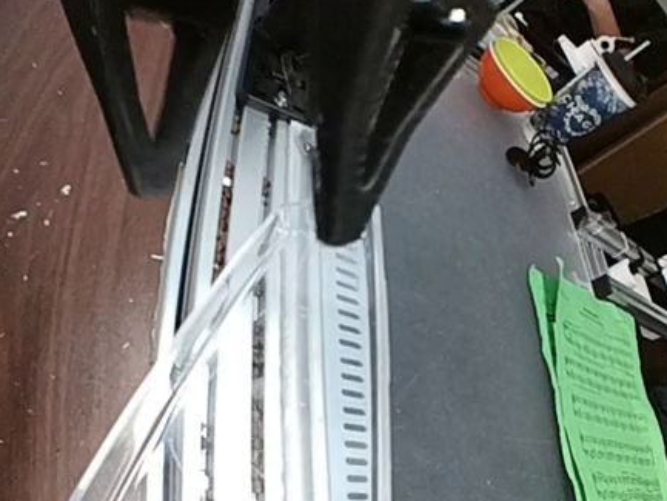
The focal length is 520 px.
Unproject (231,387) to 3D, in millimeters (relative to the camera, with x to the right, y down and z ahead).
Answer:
(-58, 76, 279)

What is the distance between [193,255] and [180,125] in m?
0.153

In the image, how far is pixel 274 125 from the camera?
0.408 m

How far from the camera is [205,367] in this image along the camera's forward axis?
0.277 metres

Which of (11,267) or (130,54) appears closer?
(130,54)

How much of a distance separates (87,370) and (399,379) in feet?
0.675

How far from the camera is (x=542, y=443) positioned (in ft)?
1.332

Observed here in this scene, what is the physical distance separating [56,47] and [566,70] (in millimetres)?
1091

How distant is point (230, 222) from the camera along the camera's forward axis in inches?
13.21

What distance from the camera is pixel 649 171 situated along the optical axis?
7.656ft

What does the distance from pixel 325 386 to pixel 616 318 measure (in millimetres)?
458

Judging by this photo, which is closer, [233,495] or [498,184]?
[233,495]

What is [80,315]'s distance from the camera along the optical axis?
25.0 cm

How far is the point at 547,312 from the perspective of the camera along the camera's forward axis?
0.504m

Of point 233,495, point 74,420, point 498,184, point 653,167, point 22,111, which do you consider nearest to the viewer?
point 74,420

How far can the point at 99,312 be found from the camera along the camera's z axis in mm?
256

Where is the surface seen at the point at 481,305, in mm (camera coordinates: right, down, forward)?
(131, 48, 444)

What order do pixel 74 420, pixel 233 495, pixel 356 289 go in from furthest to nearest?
pixel 356 289, pixel 233 495, pixel 74 420

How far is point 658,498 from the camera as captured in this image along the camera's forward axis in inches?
17.53

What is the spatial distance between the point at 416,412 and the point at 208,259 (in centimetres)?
17.3

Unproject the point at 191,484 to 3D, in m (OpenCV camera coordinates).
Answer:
(-0.074, 0.117, 0.238)

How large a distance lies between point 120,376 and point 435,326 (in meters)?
0.242

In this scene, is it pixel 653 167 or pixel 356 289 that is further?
pixel 653 167
